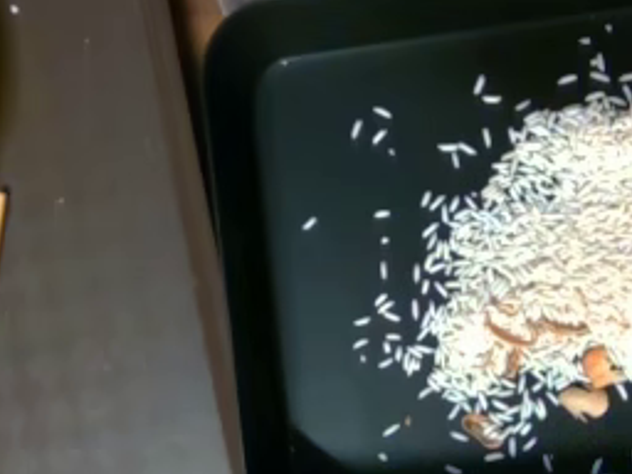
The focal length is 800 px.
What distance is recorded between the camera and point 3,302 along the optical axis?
30.8cm

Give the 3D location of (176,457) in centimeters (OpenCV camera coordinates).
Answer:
(-5.3, 8.3, 29.9)

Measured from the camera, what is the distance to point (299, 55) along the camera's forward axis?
0.298m

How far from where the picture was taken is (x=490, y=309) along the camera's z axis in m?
0.285

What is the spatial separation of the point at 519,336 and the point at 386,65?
109mm

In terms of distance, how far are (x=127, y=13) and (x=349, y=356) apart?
155mm

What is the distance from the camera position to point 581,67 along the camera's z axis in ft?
0.944

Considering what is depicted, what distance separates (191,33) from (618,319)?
18.7cm

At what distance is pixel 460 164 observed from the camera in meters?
0.291

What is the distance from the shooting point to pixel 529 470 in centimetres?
28.4

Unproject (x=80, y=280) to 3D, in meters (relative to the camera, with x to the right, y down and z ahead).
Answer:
(-0.090, 0.017, 0.305)

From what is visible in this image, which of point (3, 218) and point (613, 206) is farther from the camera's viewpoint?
point (3, 218)

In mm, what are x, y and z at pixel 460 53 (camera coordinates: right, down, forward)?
(52, -66, 293)

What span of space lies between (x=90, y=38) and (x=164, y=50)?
0.030m

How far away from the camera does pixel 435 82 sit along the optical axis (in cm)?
29.3

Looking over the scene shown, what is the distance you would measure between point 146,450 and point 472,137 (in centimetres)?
16.8

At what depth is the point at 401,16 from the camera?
28.1cm

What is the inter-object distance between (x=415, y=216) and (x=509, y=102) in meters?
0.052

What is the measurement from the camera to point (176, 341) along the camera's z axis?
30.0 centimetres
